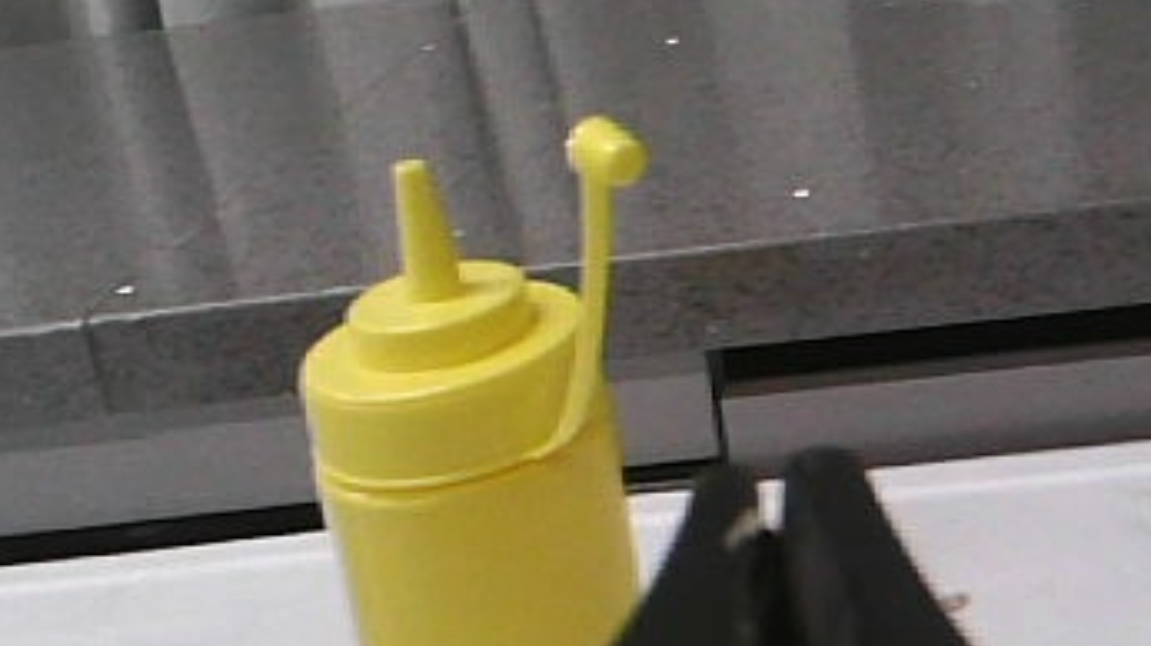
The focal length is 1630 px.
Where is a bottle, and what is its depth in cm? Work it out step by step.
Position in the image: (457, 391)
Edges: (319, 483), (618, 487)
Size in the image = sqrt((618 - 319)^2 + (487 - 483)^2) = 299 px
Physical size: about 6.1 cm
Depth = focal length * physical size / size in the image = 1630 * 6.1 / 299 = 33.3 cm
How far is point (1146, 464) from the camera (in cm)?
57.9
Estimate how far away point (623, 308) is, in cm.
59.1
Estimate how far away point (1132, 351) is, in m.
0.610
